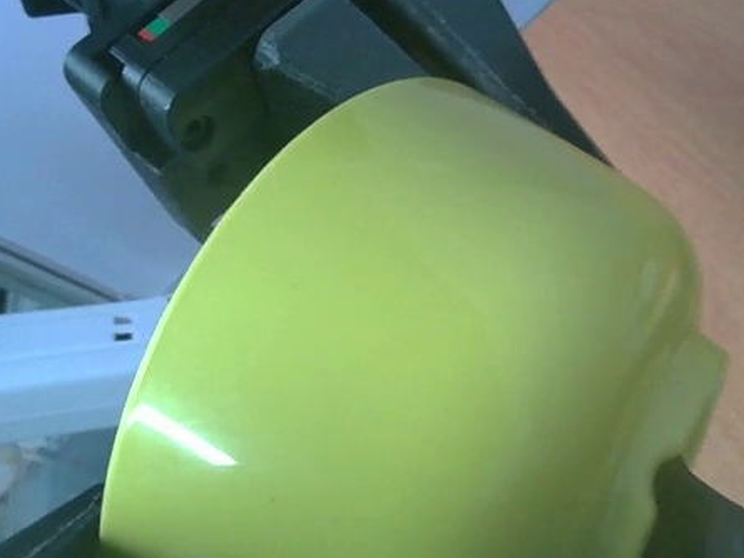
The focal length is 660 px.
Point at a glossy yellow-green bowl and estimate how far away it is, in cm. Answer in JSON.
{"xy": [430, 363], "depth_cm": 6.9}
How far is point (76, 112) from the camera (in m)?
0.55
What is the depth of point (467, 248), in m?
0.07
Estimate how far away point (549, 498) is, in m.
0.07
